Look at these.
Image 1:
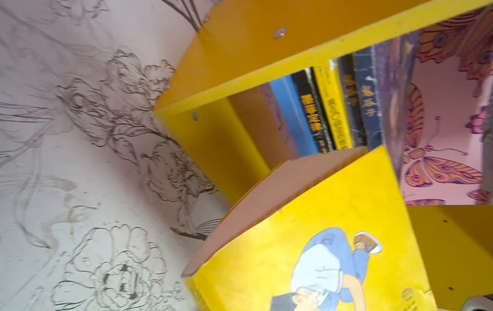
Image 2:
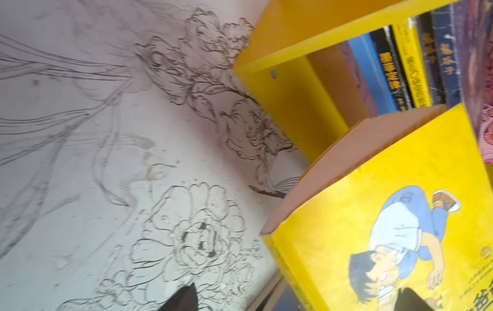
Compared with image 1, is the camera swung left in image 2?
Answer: yes
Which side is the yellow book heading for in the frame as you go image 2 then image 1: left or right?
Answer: left
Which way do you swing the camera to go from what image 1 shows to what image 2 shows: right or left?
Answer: left
